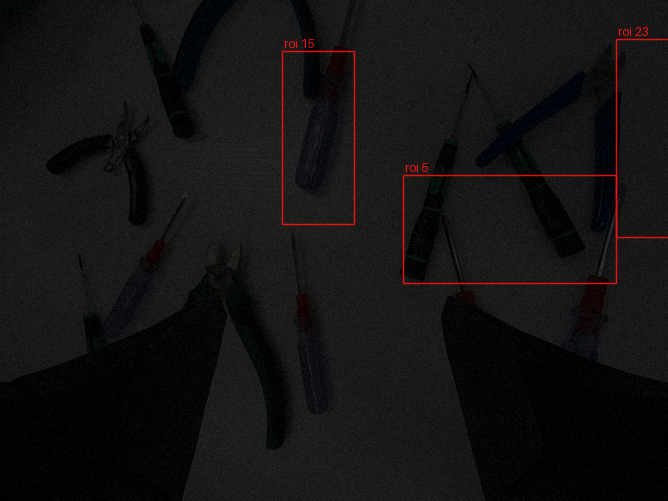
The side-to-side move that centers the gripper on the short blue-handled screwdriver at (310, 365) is 1.4 centimetres to the left.
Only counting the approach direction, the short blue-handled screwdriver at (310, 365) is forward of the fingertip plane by 4.4 centimetres.
